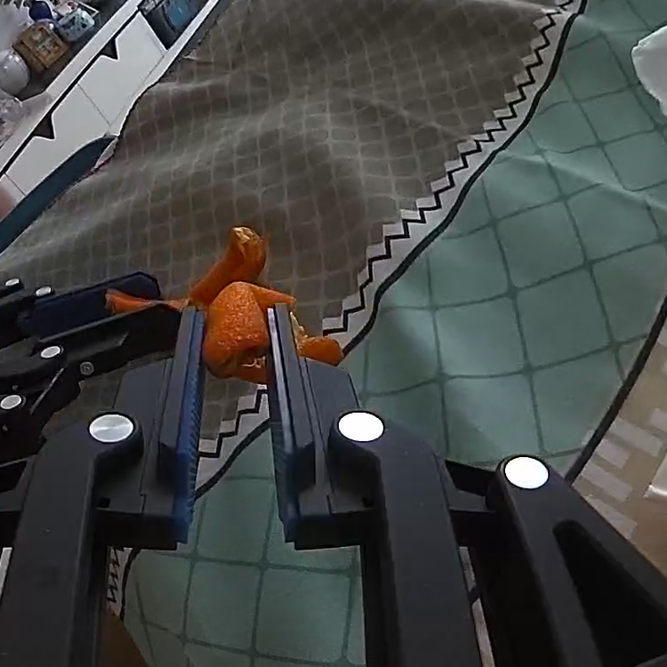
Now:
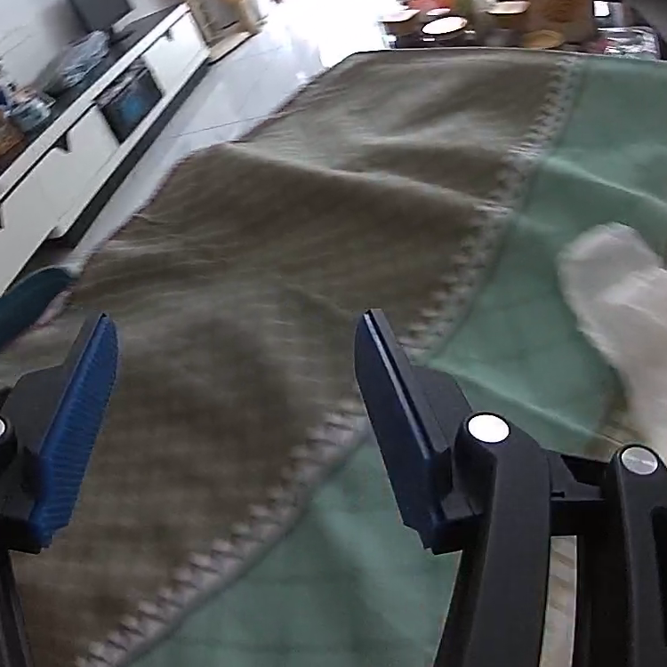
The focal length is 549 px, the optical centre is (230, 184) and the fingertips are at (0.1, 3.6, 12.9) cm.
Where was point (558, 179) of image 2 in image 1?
out of view
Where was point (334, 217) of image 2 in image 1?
[392, 32]
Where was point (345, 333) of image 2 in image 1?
[414, 134]
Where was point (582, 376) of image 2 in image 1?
[665, 162]
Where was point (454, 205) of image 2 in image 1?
[517, 8]
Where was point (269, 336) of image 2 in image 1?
[333, 139]
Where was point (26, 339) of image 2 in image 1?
[75, 188]
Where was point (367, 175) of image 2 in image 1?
out of view
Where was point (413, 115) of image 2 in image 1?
out of view
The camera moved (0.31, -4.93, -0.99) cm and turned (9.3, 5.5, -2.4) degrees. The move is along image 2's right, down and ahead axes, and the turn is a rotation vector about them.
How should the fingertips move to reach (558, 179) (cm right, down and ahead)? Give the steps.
Match in image 1: out of view, so can't triangulate
Estimated depth ~ 23.7 cm
Right of the camera ~ 16.3 cm
Down from the camera ~ -0.3 cm
From the fingertips = (right, down, depth) - fingertips = (16.3, -0.3, 23.7) - (0.1, 3.6, 12.9) = (16.2, -3.9, 10.8) cm
Between the fingers? no
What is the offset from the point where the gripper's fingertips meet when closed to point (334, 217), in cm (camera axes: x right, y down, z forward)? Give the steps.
Match in image 1: (392, 32)
Lens distortion: too large to triangulate
Estimated depth ~ 29.5 cm
Right of the camera = (x - centre x) * depth / focal length = (334 - 230) * 29.5 / 549 = 5.6 cm
Down from the camera = (y - centre y) * depth / focal length = (217 - 184) * 29.5 / 549 = 1.8 cm
From the fingertips = (right, down, depth) - fingertips = (5.6, 1.8, 29.5) - (0.1, 3.6, 12.9) = (5.5, -1.8, 16.6) cm
Between the fingers? no
